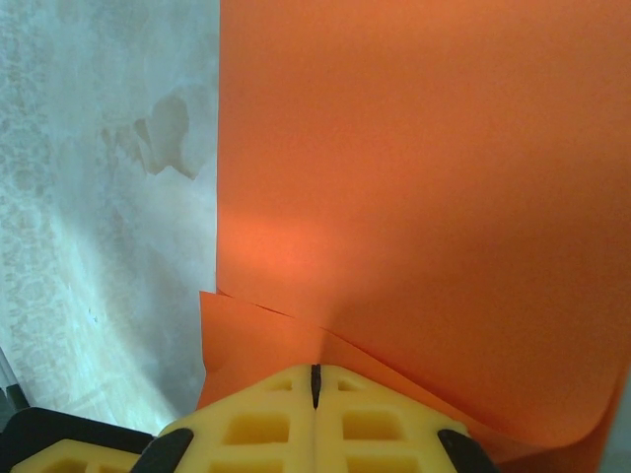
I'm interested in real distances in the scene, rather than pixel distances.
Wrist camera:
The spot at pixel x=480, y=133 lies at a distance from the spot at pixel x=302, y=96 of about 42 mm.
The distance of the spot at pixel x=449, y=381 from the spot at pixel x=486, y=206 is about 34 mm.
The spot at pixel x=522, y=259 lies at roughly 62 mm from the camera.
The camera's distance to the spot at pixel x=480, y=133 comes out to 63 mm.
